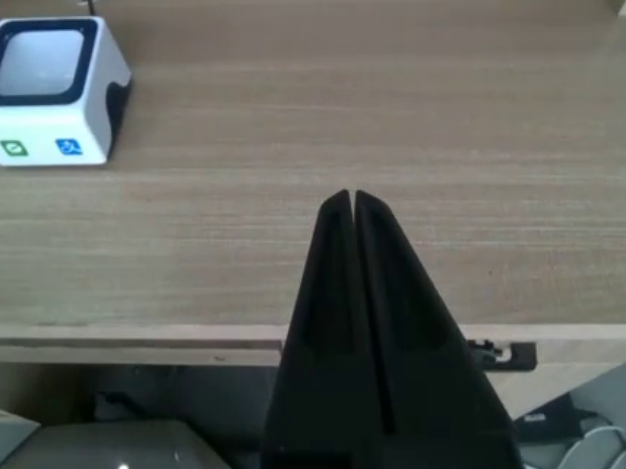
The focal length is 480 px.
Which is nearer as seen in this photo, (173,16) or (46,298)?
(46,298)

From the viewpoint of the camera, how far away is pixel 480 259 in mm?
357

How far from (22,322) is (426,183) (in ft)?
1.033

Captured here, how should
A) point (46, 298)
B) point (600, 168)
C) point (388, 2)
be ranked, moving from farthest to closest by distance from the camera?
1. point (388, 2)
2. point (600, 168)
3. point (46, 298)

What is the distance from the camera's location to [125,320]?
0.321m

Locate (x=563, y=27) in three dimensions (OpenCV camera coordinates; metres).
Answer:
(0.268, -0.222, 0.509)

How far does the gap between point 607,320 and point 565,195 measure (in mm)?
108

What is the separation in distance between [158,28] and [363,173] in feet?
0.915

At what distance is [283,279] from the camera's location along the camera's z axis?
33.8 centimetres

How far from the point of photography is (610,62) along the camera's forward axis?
1.582 ft

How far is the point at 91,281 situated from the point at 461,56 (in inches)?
15.70

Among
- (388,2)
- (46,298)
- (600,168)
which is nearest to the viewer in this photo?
(46,298)

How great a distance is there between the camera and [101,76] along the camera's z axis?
0.395m

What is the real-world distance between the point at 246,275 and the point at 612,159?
331mm

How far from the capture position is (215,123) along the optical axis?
1.376 feet

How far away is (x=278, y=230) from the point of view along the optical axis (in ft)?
1.176

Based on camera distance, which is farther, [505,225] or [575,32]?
[575,32]

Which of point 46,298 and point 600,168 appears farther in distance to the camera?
point 600,168

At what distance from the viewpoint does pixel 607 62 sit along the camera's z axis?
18.99 inches

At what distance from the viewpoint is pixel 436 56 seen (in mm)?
478

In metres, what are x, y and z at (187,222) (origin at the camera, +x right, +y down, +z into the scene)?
(-0.094, -0.009, 0.360)

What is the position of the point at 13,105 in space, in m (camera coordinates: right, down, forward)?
(-0.231, -0.100, 0.364)

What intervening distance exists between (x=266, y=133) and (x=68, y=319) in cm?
21.3
